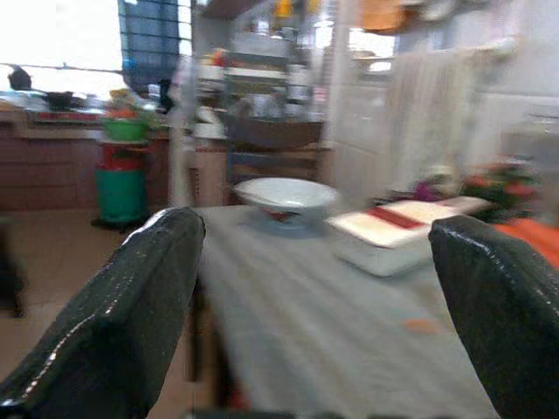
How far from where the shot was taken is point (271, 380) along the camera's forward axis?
0.28 meters

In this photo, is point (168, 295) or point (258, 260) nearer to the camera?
point (168, 295)

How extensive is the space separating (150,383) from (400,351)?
0.30 metres

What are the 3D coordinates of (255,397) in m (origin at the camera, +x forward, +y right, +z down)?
(0.265, -0.018, 0.144)

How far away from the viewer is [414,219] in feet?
1.61

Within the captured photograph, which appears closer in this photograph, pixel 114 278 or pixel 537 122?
pixel 114 278

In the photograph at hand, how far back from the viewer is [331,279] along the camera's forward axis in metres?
0.44

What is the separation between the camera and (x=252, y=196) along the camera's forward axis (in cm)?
60.0

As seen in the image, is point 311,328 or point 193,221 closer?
point 193,221

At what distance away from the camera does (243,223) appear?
0.59 metres

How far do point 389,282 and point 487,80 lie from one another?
2.124ft

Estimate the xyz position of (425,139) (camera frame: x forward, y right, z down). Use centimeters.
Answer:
(93.2, 38.5, -17.4)

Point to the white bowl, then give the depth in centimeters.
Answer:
(285, 191), 67.7 centimeters

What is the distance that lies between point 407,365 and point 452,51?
2.657 feet

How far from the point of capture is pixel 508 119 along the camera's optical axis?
789 mm

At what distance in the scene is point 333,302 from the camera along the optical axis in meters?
0.39

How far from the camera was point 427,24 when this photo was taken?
0.99 metres

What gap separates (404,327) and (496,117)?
0.67 meters
